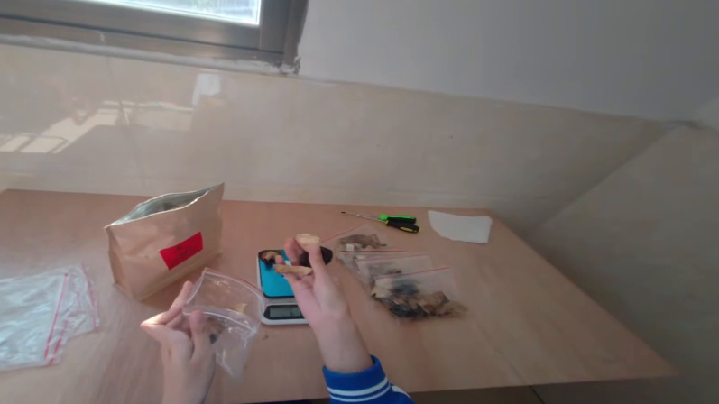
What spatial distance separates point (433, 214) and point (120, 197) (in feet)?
2.602

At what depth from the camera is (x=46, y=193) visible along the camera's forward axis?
503 millimetres

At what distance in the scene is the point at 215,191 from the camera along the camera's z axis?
375mm

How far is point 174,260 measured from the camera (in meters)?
0.370

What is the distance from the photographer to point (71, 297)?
332 millimetres

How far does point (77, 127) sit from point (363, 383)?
2.522m

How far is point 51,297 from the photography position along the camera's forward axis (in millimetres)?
319

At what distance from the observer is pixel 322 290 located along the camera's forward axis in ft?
1.089

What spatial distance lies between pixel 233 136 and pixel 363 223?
0.401 m

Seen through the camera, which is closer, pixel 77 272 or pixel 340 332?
pixel 340 332

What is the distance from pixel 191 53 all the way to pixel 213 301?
52.0cm

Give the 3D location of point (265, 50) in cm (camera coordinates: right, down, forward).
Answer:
(-15.8, -33.9, 47.6)

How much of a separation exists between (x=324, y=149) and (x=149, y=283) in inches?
18.28

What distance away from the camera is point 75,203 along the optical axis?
505 millimetres

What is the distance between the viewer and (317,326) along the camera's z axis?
0.311m

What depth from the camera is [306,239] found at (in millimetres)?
379

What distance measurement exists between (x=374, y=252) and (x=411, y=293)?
0.127 meters

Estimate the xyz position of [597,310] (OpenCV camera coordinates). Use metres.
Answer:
(0.436, 0.277, 0.657)

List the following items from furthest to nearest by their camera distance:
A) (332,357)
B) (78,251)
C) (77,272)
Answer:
1. (78,251)
2. (77,272)
3. (332,357)

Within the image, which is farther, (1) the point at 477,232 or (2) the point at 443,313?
(1) the point at 477,232

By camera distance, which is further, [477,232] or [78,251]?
[477,232]

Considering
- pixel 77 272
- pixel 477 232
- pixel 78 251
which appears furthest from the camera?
pixel 477 232

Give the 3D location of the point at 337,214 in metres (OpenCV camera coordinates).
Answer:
(-0.057, 0.043, 0.727)
